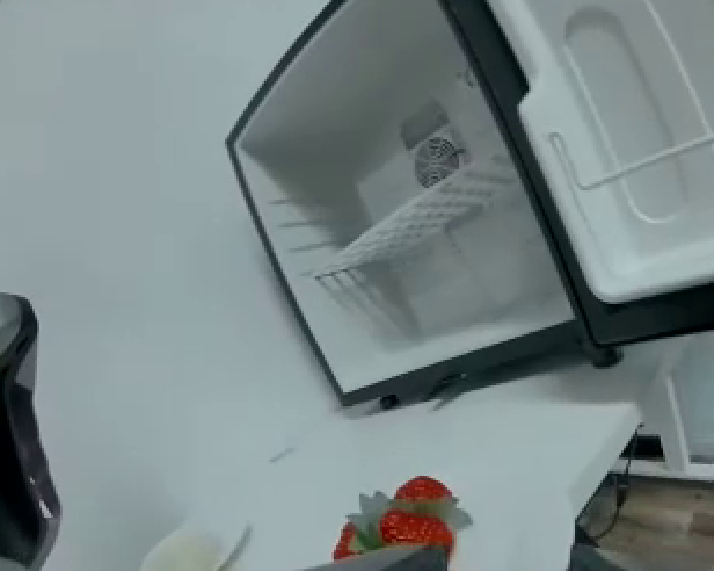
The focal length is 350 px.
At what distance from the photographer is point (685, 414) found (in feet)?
2.17

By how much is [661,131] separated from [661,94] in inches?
0.89

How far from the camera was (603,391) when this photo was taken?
0.671 feet

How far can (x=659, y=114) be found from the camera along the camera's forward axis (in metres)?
0.15

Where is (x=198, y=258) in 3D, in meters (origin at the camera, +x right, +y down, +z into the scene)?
(-0.301, -0.057, 0.716)

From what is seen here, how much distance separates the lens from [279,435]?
2.185ft

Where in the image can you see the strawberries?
[399, 521]

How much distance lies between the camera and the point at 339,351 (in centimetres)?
55.3

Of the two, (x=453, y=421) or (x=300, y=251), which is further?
(x=300, y=251)

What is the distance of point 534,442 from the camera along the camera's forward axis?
197mm

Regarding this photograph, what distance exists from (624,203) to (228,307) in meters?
0.67

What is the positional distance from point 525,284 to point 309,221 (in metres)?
0.36

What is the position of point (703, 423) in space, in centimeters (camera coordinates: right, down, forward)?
(97.6, 36.1, 61.6)

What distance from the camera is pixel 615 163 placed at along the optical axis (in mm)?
183

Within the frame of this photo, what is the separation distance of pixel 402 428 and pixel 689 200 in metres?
0.36

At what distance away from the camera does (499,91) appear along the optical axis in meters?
0.23

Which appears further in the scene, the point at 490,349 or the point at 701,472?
the point at 701,472

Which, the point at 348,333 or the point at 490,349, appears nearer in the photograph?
the point at 490,349
